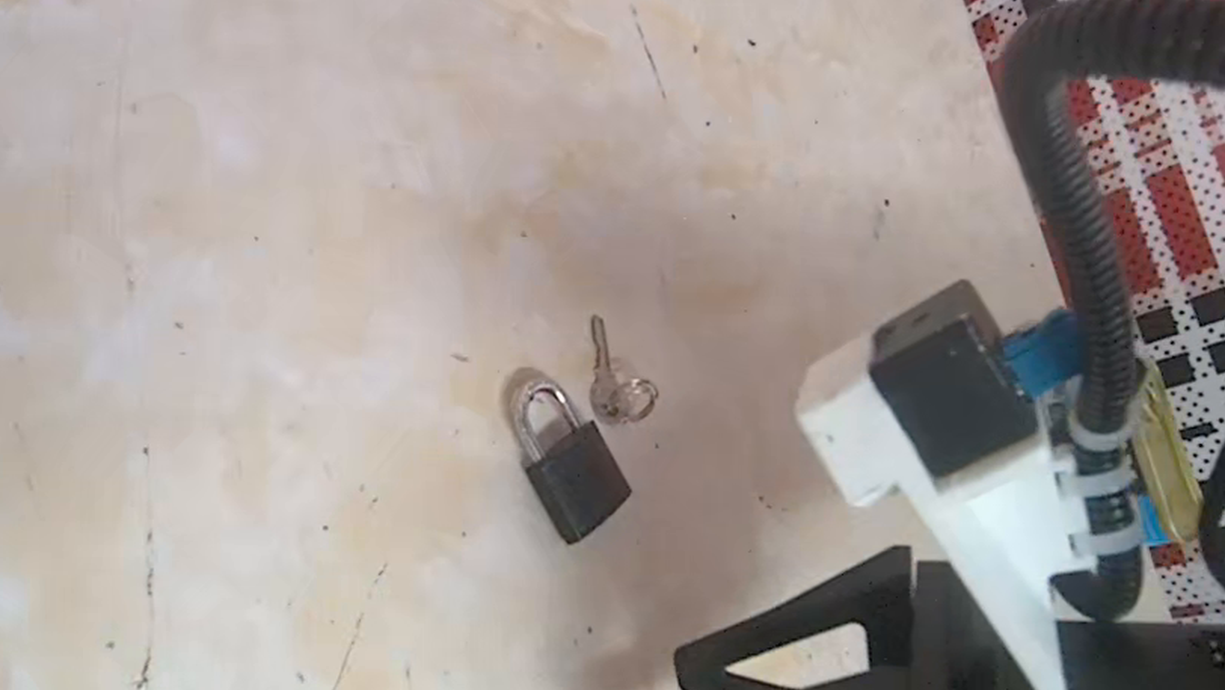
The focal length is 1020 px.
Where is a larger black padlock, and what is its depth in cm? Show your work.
Location: (575, 477)
Opposite edges: (522, 377), (601, 523)
Span in the image = √((601 − 522)² + (523 − 377)²) = 166 px
Actual span ≈ 5.3 cm
Depth = focal length × actual span / span in the image = 1020 × 5.3 / 166 = 32.6 cm
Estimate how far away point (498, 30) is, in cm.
38.8
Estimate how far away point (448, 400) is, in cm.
32.9
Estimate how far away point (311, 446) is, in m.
0.29
